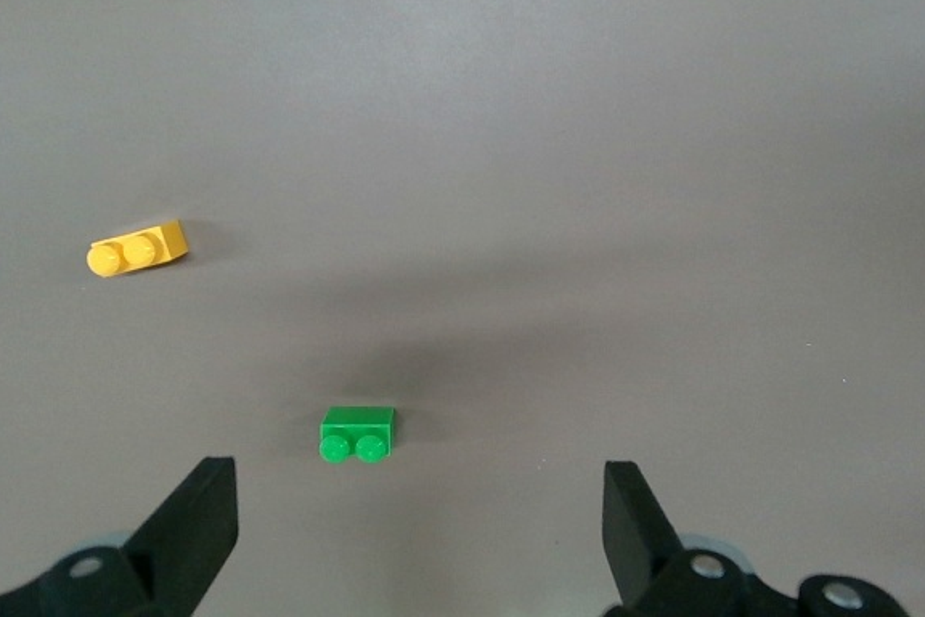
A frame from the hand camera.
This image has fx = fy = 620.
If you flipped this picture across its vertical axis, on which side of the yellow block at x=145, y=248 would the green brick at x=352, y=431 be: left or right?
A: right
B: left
B
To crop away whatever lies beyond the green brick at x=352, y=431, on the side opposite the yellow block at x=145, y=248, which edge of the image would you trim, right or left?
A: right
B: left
A
